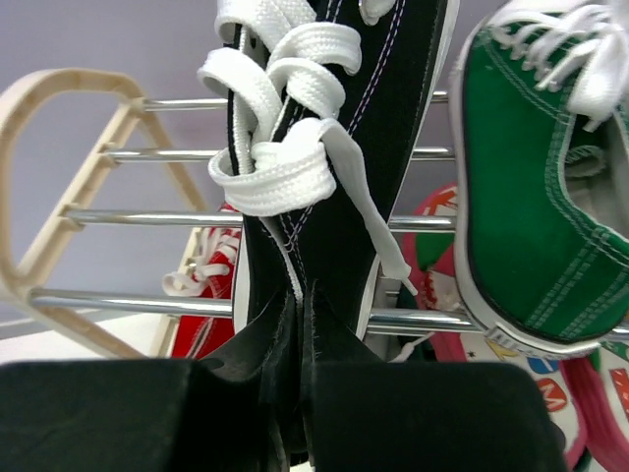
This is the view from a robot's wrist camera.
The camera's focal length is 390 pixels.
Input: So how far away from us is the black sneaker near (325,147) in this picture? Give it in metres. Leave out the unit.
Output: 0.117
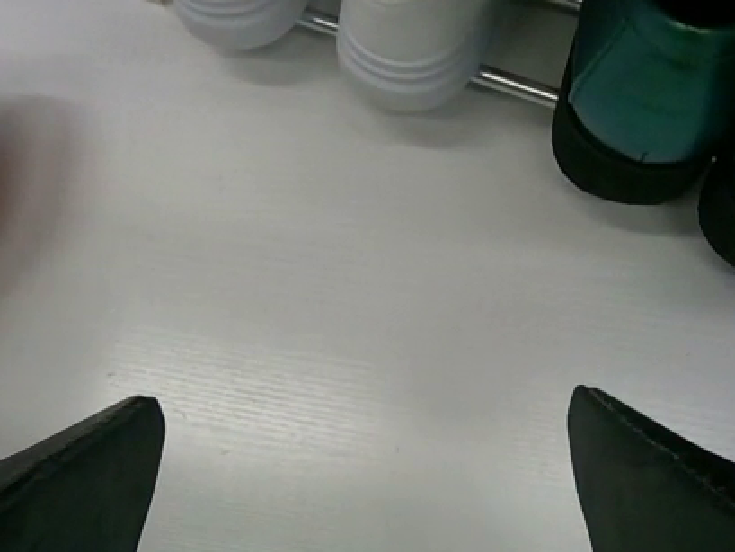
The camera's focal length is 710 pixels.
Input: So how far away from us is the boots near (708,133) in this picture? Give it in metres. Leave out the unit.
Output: 0.274
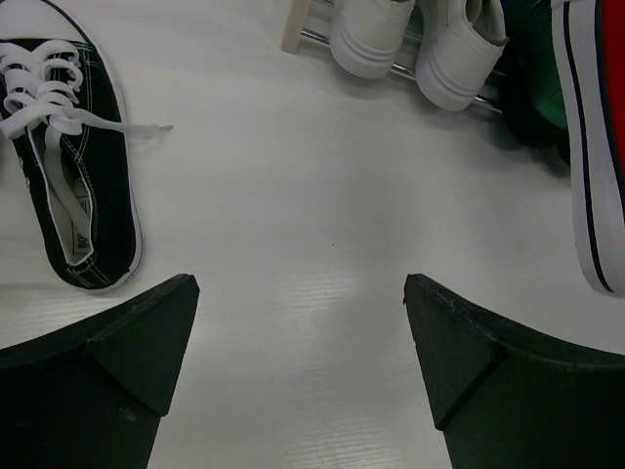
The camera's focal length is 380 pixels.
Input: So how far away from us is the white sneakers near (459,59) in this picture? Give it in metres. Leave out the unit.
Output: 0.364
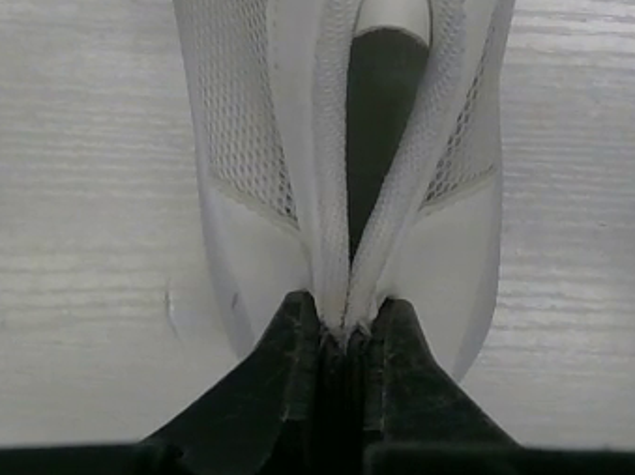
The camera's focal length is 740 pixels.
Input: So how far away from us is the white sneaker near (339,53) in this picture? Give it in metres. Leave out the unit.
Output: 0.110
